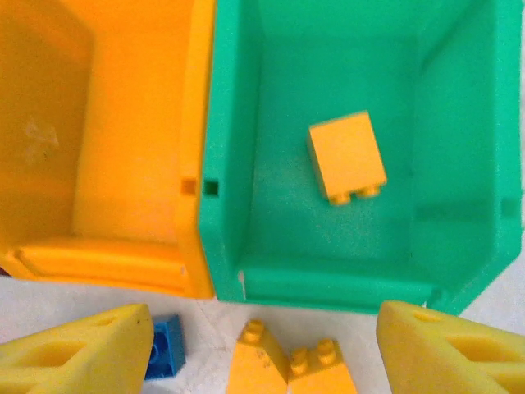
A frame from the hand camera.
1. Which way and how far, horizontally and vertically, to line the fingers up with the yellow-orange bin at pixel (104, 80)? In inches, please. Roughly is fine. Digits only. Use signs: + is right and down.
-4, -2
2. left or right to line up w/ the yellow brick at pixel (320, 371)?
right
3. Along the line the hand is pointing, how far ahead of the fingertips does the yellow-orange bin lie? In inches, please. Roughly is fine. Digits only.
7
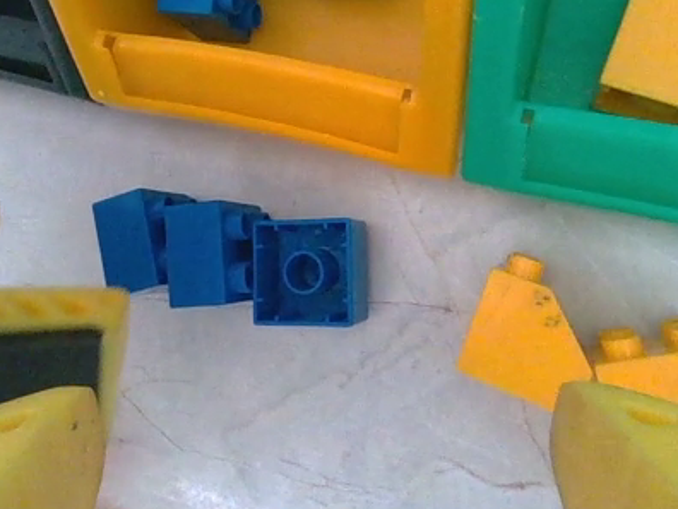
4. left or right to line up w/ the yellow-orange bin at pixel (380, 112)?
right
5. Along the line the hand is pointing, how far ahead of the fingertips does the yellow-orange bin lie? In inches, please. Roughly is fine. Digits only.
4
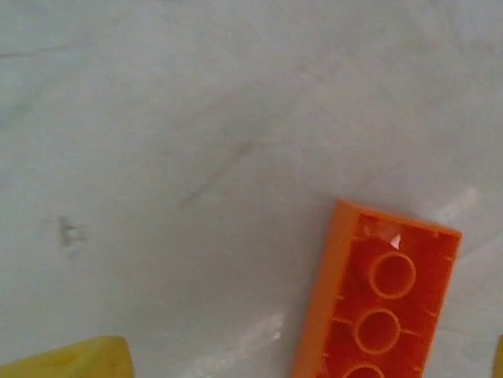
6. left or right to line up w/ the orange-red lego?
right
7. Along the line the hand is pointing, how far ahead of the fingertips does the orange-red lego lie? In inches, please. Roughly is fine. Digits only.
1
